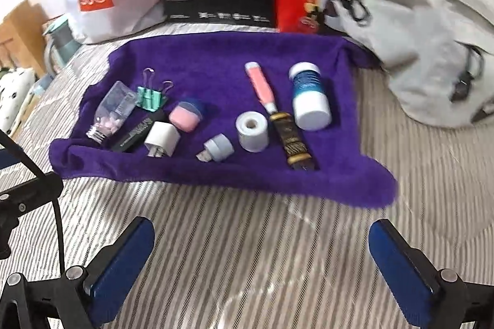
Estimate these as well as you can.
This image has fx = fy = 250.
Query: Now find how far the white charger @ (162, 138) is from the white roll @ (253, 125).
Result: ~9.5 centimeters
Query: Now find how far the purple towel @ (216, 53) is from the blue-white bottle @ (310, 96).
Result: ~16.5 centimeters
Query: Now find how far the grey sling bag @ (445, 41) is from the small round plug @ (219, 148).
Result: ~25.2 centimeters
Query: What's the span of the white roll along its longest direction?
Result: Around 4.1 centimeters, longest side.
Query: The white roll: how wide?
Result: Somewhere near 2.8 centimeters.
